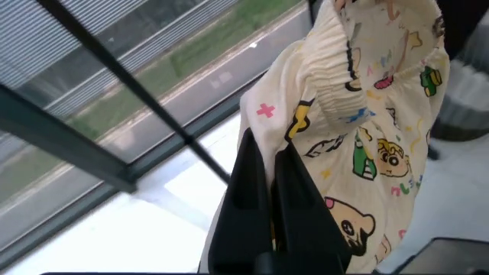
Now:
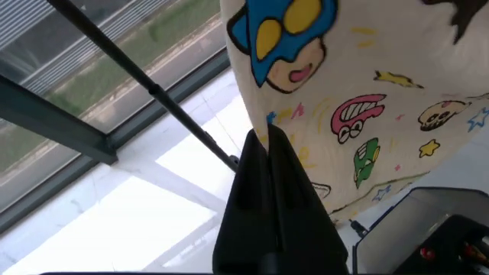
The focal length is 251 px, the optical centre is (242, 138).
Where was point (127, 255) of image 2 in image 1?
out of view
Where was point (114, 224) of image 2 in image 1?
[131, 255]
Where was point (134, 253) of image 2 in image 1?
out of view
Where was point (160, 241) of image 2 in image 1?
out of view
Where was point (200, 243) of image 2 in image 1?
out of view
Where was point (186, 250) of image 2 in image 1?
out of view
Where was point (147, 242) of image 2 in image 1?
out of view
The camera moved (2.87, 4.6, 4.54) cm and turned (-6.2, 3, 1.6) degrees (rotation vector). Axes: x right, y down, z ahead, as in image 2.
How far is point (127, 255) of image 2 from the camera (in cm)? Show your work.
Match in image 1: out of view, so can't triangulate
Depth by eye ≈ 131.3 cm
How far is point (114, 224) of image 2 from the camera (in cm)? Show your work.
Match in image 1: (131, 255)
Lens distortion: small
Corrected for the turn = (131, 255) rotated by (6.2, -3, -1.6) degrees = (123, 229)
Disparity in x = 123 - 114 = 9 px, too small to triangulate
Depth by eye ≈ 142.9 cm
